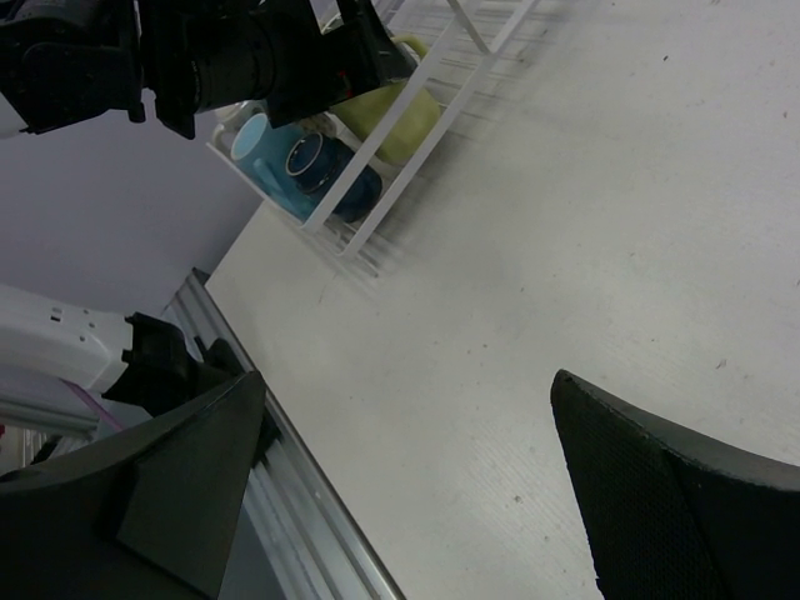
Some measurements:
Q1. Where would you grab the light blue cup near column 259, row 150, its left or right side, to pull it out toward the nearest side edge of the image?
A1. Left.

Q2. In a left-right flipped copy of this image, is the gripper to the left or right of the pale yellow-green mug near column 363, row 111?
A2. Left.

